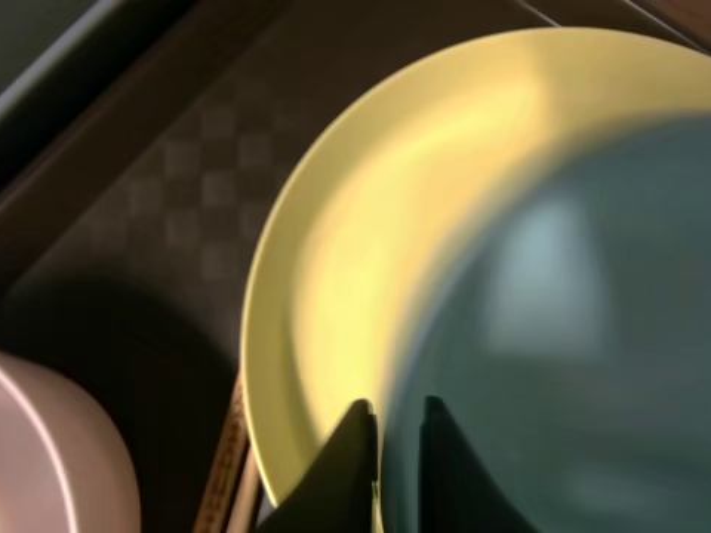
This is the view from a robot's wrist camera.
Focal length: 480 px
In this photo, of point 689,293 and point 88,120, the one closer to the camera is point 689,293.
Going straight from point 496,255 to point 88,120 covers 0.139 m.
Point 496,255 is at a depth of 0.148 m.
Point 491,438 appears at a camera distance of 0.136 m.
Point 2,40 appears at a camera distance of 0.142 m.
